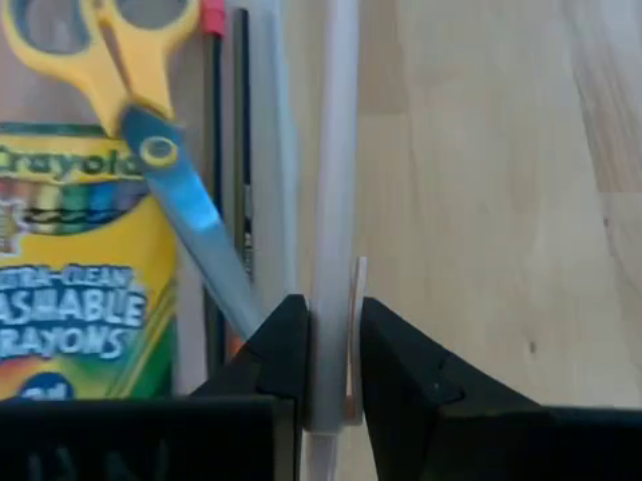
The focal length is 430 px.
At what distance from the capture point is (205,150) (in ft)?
0.586

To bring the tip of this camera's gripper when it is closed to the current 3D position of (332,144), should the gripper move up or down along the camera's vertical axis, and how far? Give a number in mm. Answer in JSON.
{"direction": "up", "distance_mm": 42}

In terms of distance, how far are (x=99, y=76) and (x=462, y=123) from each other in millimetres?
160

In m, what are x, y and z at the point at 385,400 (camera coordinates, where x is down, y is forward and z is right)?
(0.029, 0.079, 0.012)

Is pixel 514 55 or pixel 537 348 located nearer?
pixel 537 348

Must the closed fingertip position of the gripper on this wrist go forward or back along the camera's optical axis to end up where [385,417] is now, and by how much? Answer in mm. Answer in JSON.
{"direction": "back", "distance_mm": 31}

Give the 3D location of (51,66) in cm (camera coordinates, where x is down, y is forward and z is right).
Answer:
(-6.0, 14.3, -9.3)

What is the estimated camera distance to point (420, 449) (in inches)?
2.49

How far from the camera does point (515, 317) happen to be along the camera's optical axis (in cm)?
19.9

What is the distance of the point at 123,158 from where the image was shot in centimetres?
13.9

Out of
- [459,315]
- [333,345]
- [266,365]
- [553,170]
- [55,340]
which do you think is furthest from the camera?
[553,170]

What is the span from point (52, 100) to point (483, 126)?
7.65 inches

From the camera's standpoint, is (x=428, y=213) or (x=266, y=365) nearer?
(x=266, y=365)

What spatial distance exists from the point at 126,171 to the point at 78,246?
0.093 feet

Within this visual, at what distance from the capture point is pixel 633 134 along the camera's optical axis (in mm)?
233

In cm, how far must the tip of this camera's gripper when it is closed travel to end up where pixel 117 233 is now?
7.5

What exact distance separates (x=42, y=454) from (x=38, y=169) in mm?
125

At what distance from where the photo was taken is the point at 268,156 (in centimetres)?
18.9

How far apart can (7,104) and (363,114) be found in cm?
15.0

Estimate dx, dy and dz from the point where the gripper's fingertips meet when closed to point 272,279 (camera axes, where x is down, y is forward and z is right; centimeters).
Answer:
(-0.4, 6.9, -2.4)

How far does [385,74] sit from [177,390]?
0.551ft

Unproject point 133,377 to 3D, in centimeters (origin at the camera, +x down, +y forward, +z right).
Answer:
(4.1, 12.4, -5.6)

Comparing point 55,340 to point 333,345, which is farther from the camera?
point 55,340

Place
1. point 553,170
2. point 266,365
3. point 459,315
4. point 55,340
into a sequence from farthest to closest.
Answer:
point 553,170, point 459,315, point 55,340, point 266,365

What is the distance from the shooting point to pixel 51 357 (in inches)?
4.73

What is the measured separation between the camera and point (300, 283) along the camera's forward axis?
0.592 ft

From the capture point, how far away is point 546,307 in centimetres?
20.3
